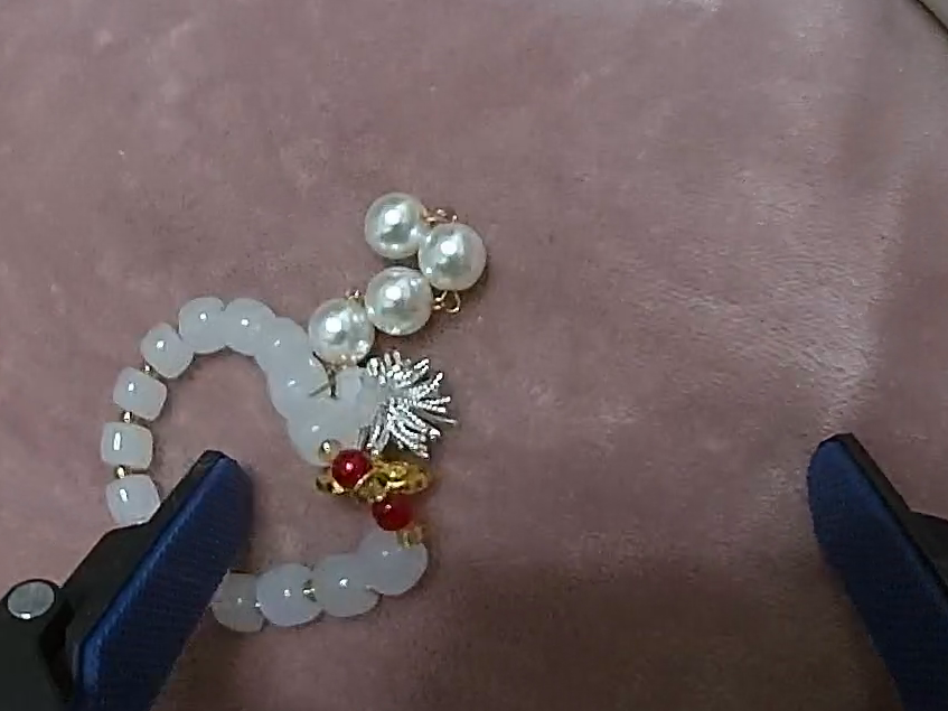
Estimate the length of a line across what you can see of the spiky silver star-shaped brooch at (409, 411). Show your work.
Real span ≈ 1.4 cm
Edge pixels: (408, 451), (412, 360)
Span in the image = √((412 - 408)² + (451 - 360)²) = 91 px
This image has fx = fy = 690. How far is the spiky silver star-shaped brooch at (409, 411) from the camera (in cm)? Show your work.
Depth = focal length × real span / span in the image = 690 × 1.4 / 91 = 10.6 cm
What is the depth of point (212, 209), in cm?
12.8
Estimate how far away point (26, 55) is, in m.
0.17
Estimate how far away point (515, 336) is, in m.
0.11
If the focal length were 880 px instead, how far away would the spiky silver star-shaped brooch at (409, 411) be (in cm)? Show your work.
Depth = focal length × real span / span in the image = 880 × 1.4 / 91 = 13.5 cm
